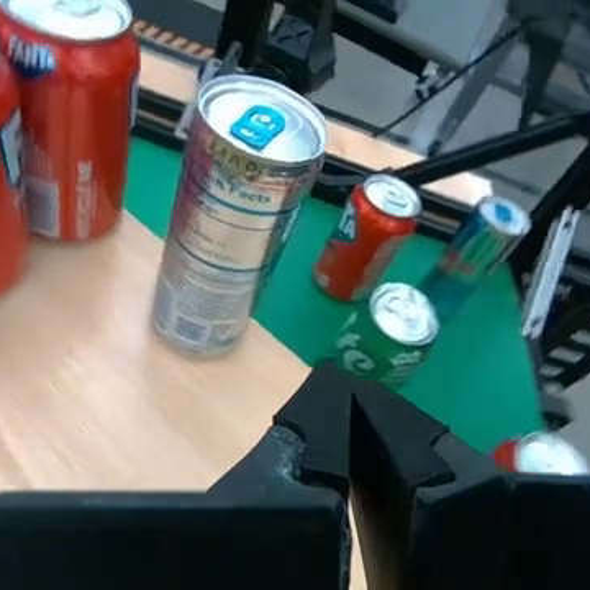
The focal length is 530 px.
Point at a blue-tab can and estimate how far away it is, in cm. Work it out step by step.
Pixel: (499, 223)
Edges: (453, 239), (490, 271)
Size in pixels = sqrt((490 - 453)^2 + (271 - 239)^2) = 49 px
Actual size: about 4.7 cm
Distance = focal length * actual size / size in pixels = 530 * 4.7 / 49 = 50.8 cm
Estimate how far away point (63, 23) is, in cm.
21.7
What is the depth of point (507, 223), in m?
0.483
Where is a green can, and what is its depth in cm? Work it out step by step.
Pixel: (389, 333)
Edges: (354, 311), (424, 358)
Size in pixels = sqrt((424 - 354)^2 + (358 - 311)^2) = 84 px
Actual size: about 5.9 cm
Distance = focal length * actual size / size in pixels = 530 * 5.9 / 84 = 37.2 cm
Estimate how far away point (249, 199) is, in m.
0.200
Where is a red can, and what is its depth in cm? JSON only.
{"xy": [381, 210], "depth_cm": 46.2}
